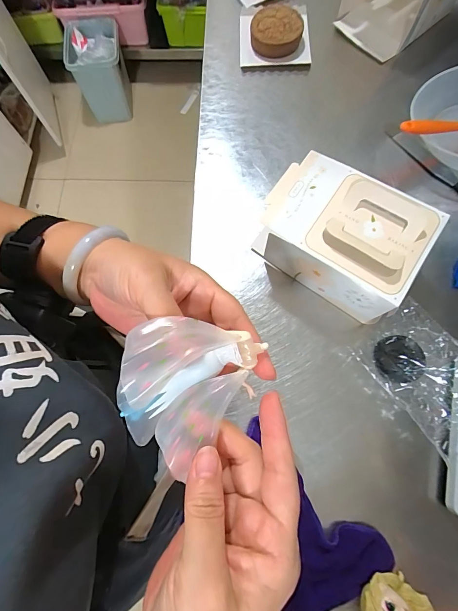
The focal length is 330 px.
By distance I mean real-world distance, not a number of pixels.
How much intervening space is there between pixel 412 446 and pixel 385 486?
2.48 inches

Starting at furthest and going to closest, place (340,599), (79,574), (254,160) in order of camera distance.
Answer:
(254,160)
(340,599)
(79,574)

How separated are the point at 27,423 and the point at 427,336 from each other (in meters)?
0.472

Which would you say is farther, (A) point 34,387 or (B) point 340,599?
(B) point 340,599

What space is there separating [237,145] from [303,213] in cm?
23.4

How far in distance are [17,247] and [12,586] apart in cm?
19.5

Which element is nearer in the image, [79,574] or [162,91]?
[79,574]

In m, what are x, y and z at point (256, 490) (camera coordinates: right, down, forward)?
(0.014, 0.101, 0.192)

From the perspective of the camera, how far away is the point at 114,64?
1.295m

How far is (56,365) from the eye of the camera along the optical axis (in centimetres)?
19.3

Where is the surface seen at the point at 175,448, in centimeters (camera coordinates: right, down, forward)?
(-2.9, 7.6, 18.3)

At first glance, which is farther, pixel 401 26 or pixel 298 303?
pixel 401 26

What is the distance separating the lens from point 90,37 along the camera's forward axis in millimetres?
1355

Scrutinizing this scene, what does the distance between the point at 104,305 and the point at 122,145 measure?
163.6 centimetres

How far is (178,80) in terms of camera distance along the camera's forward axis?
1.653m

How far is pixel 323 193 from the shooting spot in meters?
0.424

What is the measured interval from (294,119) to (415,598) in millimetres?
676

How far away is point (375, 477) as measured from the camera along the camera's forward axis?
44.7 cm

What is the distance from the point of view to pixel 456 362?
45.1 cm

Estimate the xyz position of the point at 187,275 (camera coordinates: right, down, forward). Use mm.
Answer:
(-28, -21, 220)

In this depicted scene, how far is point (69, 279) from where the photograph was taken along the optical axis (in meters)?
0.232

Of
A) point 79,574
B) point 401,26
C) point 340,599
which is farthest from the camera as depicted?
point 401,26

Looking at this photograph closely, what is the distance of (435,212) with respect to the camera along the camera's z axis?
1.353 ft
